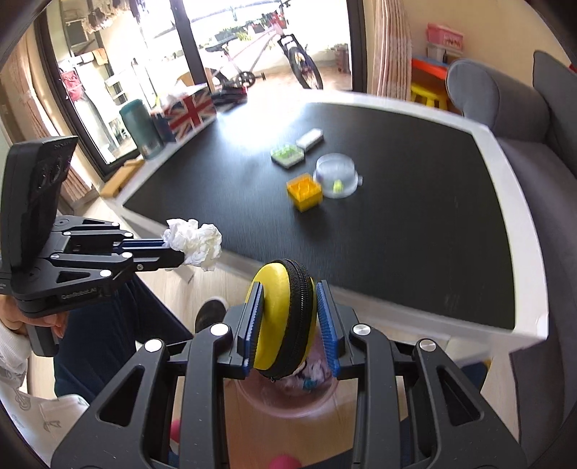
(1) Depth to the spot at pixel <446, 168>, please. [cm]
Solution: 28.1 cm
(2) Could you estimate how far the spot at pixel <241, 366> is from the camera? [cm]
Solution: 6.4 cm
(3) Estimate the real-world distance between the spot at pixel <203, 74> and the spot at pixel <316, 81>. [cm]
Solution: 97.2 cm
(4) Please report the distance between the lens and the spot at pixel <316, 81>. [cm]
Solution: 157.1 cm
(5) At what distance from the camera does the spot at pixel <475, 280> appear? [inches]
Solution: 6.8 in
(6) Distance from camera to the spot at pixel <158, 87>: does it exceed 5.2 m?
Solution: No
